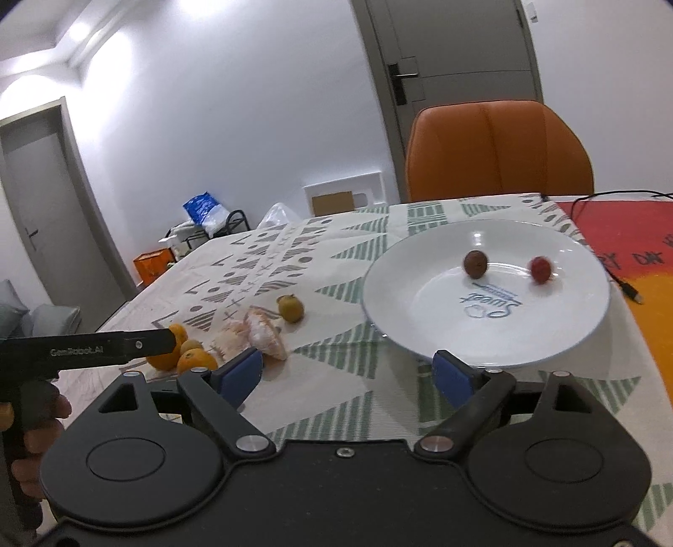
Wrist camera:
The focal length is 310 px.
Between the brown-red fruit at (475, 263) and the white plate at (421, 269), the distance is 52 millimetres.
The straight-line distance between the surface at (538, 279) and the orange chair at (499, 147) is 547 millimetres.
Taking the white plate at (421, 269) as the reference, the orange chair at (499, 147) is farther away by 346 millimetres.
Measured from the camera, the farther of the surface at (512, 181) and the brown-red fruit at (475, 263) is the surface at (512, 181).
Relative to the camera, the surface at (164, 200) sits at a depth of 1984 millimetres.
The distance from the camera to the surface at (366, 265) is 351 millimetres.
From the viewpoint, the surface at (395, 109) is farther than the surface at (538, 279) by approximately 1179 millimetres.
